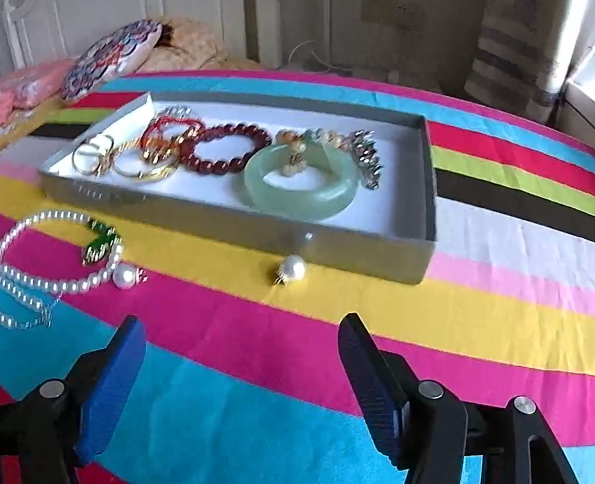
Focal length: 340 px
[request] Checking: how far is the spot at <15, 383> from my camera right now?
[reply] Looks like 122mm.
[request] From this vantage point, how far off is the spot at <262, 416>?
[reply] 130mm, roughly.
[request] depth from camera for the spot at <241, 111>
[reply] Close to 320mm.
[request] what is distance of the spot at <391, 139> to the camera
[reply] It's 295mm away.
